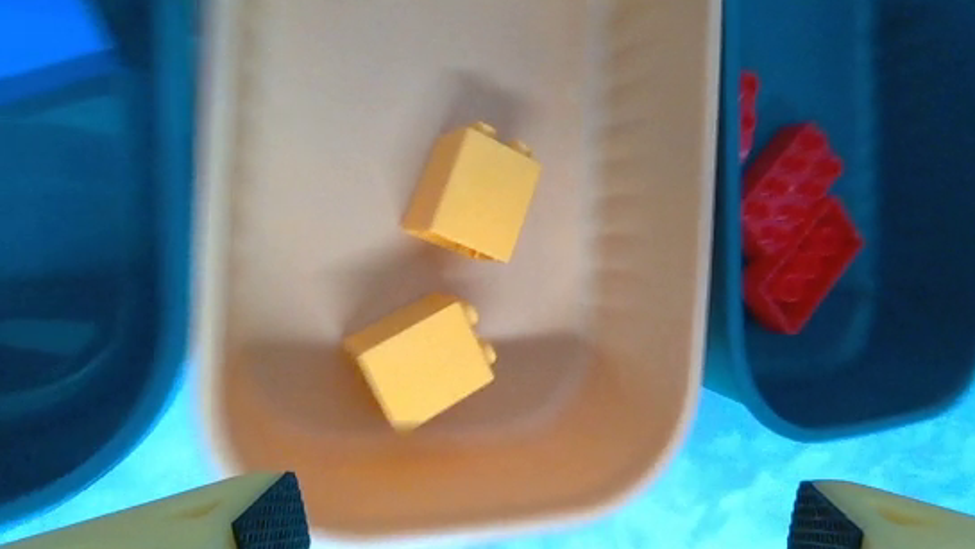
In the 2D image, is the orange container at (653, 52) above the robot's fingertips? Yes.
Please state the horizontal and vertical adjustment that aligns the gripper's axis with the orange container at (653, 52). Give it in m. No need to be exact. Right 0.04 meters, up 0.02 meters.
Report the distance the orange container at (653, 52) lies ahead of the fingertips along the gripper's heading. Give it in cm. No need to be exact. 22 centimeters.
